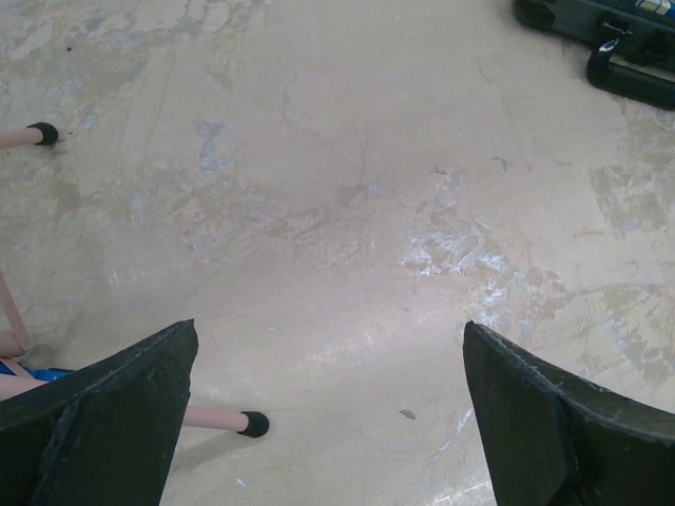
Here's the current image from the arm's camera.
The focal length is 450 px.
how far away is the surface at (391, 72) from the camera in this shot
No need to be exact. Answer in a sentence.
I'd say 49 cm.
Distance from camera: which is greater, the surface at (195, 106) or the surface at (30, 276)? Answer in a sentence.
The surface at (195, 106) sits farther back.
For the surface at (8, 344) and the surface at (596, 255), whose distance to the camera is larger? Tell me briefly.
The surface at (596, 255), by depth.
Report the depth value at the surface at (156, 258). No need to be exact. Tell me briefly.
Looks like 40 cm.
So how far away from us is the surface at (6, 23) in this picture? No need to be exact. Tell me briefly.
Roughly 46 cm from the viewpoint.
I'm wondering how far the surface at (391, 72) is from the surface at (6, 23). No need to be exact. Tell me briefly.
39 cm or so.
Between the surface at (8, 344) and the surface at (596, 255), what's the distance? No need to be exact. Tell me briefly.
Just about 52 cm.
